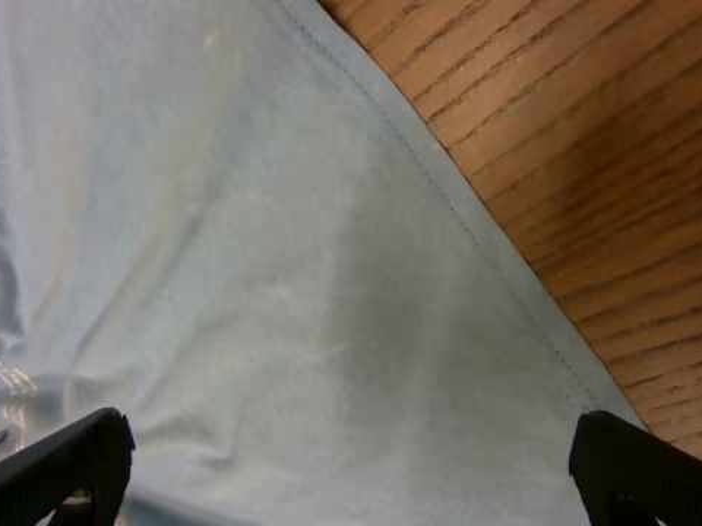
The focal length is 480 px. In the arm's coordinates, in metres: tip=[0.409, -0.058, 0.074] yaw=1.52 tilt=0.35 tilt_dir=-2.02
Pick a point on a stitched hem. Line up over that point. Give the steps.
Stitched hem: at (473, 235)
Going straight down, the gripper lands at: (425, 296)
Gap right in the picture ≈ 0.015 m
Gap up in the picture ≈ 0.024 m
Picture right, in the arm's axes = (cos(yaw), sin(yaw)) = (cos(1.52), sin(1.52)) = (0.051, 0.999)
Picture up, in the arm's axes = (-sin(yaw), cos(yaw)) = (-0.999, 0.051)
Move = gap right * picture right + gap up * picture up = 0.015 * (0.051, 0.999) + 0.024 * (-0.999, 0.051) = (-0.023, 0.016) m
Target = tip + move = (0.409, -0.058) + (-0.023, 0.016) = (0.386, -0.042) m
Length of the move = sqrt((-0.023)^2 + 0.016^2) = 0.028 m
Already lined up (within 0.02 m)? 0.028 >= 0.02, so no
